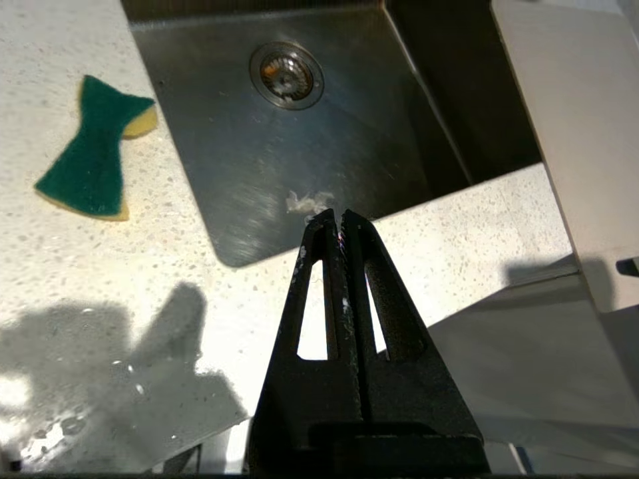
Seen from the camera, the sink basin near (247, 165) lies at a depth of 58 cm.
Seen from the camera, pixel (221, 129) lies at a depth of 58 cm.
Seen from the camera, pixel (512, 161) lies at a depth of 64 cm.
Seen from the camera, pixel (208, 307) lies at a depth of 29 cm.
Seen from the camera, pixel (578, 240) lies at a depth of 45 cm.
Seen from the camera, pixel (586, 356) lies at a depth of 65 cm.
